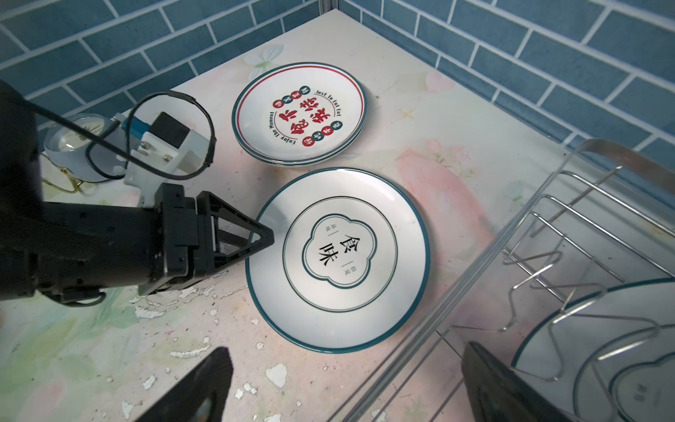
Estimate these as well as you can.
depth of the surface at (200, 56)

About 47.8cm.

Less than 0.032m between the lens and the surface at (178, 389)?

No.

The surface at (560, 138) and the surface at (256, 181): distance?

About 46.2cm.

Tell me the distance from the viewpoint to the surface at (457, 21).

About 38.6cm.

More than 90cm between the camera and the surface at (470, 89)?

No.

